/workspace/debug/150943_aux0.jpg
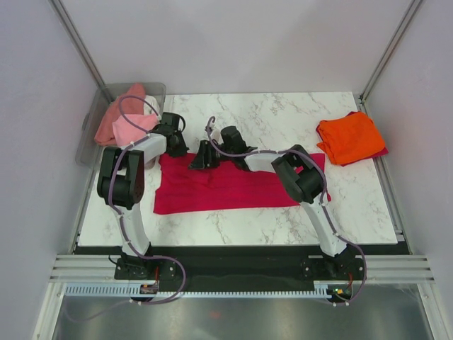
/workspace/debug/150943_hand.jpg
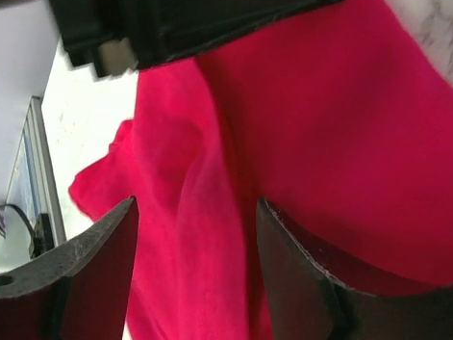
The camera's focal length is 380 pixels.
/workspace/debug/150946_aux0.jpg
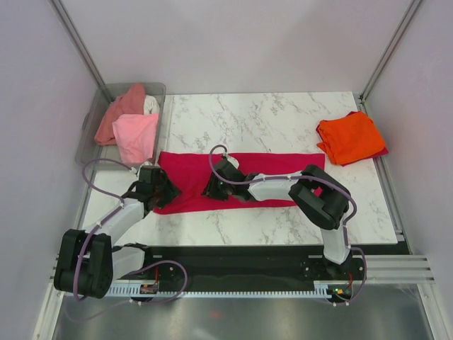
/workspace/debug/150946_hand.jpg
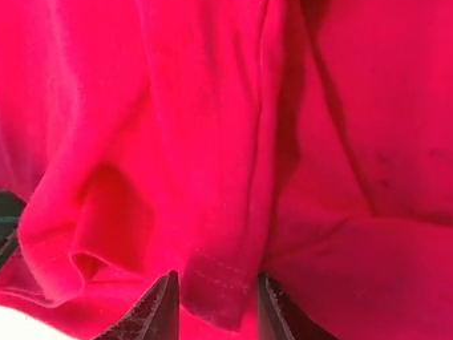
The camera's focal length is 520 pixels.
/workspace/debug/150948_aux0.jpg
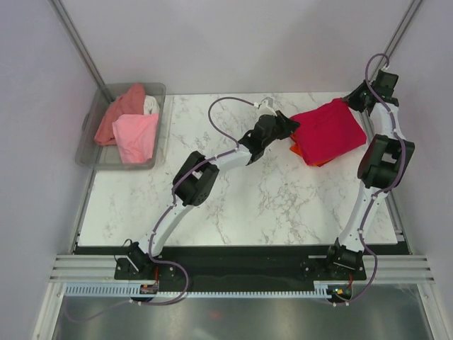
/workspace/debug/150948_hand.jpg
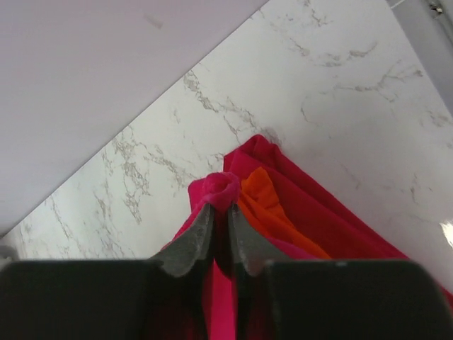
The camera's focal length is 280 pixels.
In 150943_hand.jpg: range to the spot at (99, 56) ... 0.089 metres
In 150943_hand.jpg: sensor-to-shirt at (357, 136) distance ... 0.135 metres
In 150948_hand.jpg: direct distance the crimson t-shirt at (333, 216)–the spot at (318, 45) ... 0.147 metres
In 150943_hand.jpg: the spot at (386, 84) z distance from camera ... 0.128 metres
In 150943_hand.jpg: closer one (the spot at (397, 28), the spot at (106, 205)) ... the spot at (397, 28)
